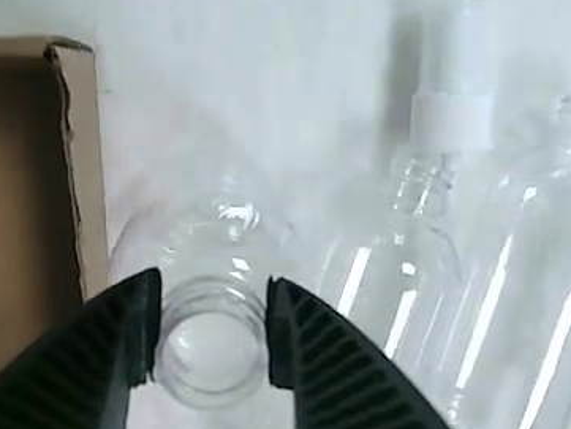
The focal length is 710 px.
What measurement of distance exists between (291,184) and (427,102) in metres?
0.05

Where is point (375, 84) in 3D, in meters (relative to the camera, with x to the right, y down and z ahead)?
(0.028, -0.040, 0.226)

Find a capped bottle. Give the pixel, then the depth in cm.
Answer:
(410, 263), 23.8 cm

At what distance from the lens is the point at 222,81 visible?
0.22 m

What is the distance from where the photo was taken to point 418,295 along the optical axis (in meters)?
0.24

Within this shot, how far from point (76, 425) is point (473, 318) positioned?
0.562 feet

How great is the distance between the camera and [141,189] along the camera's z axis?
22.4 centimetres

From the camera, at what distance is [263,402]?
0.24 m

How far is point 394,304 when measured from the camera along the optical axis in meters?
0.24

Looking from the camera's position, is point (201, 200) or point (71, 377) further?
point (201, 200)

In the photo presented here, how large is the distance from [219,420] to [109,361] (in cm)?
13.6

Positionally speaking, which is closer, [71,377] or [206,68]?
[71,377]

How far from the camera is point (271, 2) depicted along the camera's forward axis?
220mm

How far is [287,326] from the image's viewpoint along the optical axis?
124 millimetres

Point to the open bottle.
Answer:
(206,349)

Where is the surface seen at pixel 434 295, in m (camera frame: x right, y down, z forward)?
(0.049, 0.027, 0.238)

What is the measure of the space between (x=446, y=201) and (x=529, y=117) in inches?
1.42

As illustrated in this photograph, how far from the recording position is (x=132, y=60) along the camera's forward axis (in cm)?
21.8
